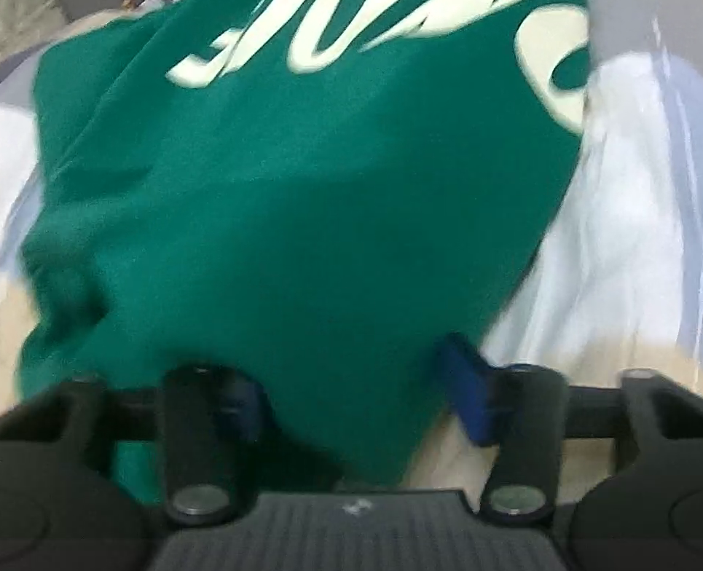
How far into the scene is point (71, 0), counting from the camera? [cm] Roughly is fine.
Approx. 96cm.
From the camera, how far is point (624, 92)? [cm] Roughly is fine.
Approx. 21cm.
What is the depth separation between point (638, 9) and point (92, 4), the farther of the two? [cm] Roughly is fine.
Approx. 76cm.
How far is point (635, 90) from where the picture was taken? [cm] Roughly is fine.
Approx. 21cm.
depth from camera for point (671, 69)
[cm] Roughly is fine.
Approx. 21cm.
Estimate the true distance between point (92, 4) and point (545, 150). [cm] Roughly is fine.
Approx. 121cm.
